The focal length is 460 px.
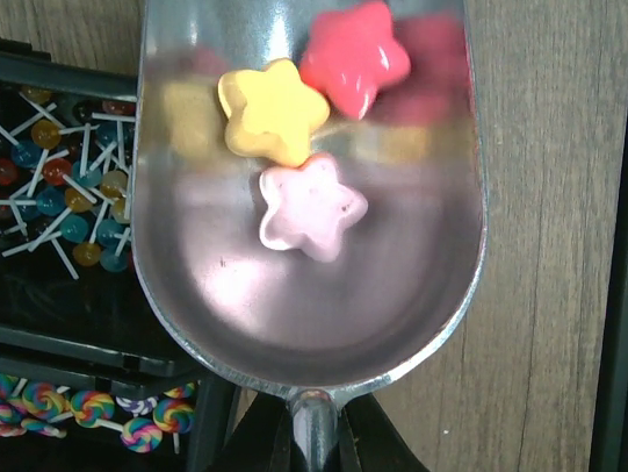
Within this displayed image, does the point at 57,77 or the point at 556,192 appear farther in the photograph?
the point at 556,192

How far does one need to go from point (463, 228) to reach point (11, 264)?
25.0 cm

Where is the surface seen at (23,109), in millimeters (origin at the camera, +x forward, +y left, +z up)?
(235, 153, 66)

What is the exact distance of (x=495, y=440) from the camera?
29.0 cm

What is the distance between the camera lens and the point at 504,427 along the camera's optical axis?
28.7 cm

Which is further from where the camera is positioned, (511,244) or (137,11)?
(511,244)

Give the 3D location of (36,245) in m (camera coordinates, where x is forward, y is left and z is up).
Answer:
(0.239, 0.147, -0.005)

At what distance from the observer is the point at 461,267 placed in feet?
0.241

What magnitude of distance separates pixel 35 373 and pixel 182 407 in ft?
0.341

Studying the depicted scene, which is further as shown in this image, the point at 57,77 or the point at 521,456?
the point at 521,456

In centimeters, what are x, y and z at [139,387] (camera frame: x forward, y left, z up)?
(19.6, 7.5, -6.5)

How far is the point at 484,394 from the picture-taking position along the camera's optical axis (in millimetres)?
281

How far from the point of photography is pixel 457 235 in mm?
76

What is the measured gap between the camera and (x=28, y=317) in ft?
0.658

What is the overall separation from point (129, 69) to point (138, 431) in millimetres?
217

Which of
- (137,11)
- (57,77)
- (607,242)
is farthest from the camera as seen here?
(607,242)

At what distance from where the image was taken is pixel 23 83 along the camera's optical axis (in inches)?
6.38

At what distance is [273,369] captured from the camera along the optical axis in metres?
0.074

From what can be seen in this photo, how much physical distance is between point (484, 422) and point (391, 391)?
2.48 inches

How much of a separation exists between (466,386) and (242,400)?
0.459ft

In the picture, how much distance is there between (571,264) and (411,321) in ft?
0.725

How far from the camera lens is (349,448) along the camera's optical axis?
0.214ft

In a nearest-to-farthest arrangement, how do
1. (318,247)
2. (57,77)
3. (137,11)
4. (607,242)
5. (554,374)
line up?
(318,247), (57,77), (137,11), (607,242), (554,374)
